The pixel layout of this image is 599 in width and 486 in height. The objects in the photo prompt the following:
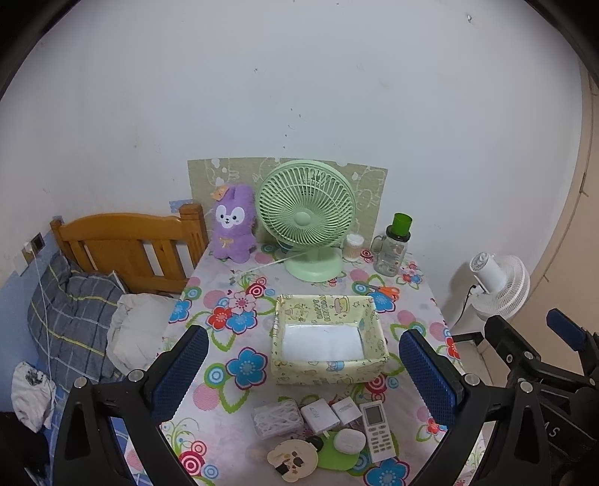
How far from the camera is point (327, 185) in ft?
1.389

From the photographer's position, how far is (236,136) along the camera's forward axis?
548mm

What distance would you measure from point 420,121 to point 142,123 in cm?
83.1

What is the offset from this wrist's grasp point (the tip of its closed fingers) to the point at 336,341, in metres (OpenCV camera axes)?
(0.072, 0.137, 0.337)

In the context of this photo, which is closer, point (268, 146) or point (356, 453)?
point (356, 453)

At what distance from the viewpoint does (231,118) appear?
0.514 meters

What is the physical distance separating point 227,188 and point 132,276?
2.112 ft

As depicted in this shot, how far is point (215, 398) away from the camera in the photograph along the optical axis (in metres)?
0.354

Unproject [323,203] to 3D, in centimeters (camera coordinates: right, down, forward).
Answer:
(4.1, -11.2, 43.8)

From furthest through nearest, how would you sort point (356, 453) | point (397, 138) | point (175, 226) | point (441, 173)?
1. point (175, 226)
2. point (441, 173)
3. point (397, 138)
4. point (356, 453)

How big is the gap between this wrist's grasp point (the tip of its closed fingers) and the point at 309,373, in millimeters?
258

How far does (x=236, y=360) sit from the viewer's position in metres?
0.425

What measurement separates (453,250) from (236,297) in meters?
0.812

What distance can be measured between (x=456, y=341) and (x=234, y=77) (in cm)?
175.7

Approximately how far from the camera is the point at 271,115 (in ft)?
1.690

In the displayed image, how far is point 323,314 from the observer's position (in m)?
0.476

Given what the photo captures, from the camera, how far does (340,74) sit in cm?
43.9

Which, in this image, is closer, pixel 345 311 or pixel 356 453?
pixel 356 453

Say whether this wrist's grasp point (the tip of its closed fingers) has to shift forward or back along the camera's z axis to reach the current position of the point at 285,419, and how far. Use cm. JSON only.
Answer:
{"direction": "forward", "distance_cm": 19.0}

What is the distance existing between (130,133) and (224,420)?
2.707 ft

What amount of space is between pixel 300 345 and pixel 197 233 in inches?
19.12

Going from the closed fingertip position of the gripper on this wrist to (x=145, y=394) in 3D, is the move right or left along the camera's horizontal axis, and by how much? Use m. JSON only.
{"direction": "left", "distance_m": 0.055}

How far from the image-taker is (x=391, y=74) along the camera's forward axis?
424mm

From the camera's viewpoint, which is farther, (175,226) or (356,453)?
(175,226)

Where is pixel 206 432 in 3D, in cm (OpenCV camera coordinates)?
(-16.8, 30.3, 29.6)

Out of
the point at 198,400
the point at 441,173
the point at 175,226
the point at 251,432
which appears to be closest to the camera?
the point at 251,432

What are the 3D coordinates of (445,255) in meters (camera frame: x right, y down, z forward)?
(0.570, -0.022, 0.791)
